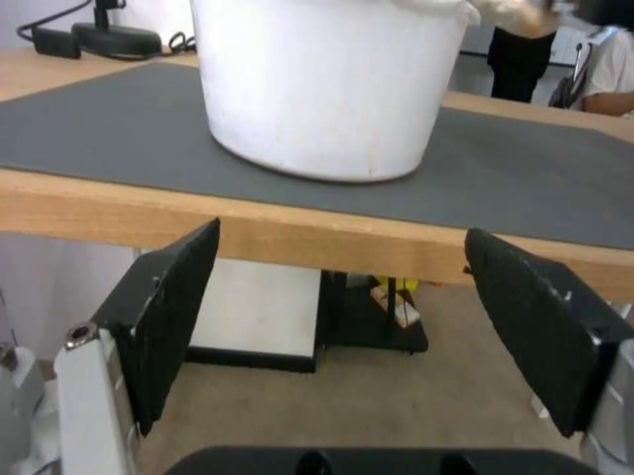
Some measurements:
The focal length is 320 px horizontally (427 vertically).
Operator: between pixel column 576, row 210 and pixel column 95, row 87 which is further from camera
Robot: pixel column 95, row 87
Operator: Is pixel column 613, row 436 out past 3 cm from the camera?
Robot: yep
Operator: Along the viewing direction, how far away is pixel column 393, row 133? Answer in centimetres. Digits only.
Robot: 22.5
